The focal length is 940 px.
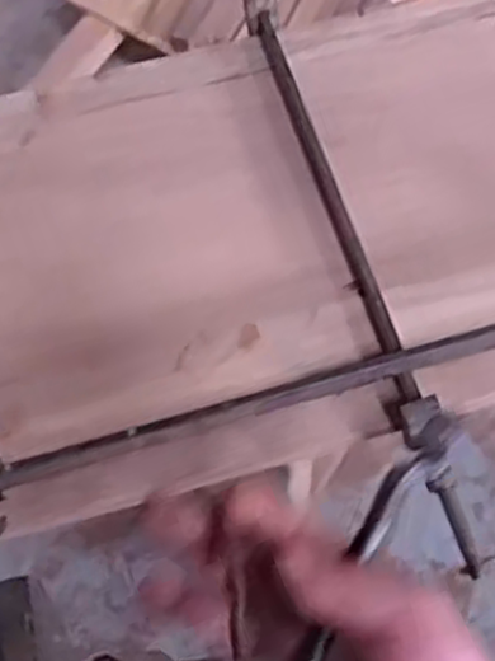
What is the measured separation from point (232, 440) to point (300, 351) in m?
0.078

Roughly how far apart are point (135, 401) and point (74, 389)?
0.146 ft

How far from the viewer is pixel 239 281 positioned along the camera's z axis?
2.244 feet

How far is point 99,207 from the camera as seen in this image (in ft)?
2.391

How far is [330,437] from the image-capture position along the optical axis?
63.1 cm

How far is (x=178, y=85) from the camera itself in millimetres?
759

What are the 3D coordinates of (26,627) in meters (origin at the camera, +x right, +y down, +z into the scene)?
(-0.060, 0.080, 0.248)

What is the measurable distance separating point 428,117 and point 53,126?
29.1 centimetres

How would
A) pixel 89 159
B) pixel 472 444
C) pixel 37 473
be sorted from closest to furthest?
pixel 37 473 → pixel 89 159 → pixel 472 444

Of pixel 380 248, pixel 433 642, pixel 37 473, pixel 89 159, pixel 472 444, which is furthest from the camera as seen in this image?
pixel 472 444

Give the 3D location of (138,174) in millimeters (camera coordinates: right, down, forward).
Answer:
(-84, -119, 738)

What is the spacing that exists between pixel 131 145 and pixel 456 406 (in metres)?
0.322

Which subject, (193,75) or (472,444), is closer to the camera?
(193,75)

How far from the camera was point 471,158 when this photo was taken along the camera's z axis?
72.1 cm

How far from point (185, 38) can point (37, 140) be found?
768 millimetres

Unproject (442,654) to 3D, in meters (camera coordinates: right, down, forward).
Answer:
(0.073, 0.120, 0.342)

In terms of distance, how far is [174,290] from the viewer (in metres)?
0.692

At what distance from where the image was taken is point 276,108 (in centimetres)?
74.4

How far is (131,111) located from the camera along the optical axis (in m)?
0.757

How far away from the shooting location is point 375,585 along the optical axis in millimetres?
353

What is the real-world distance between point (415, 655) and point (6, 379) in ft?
1.327

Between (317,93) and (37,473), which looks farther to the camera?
(317,93)
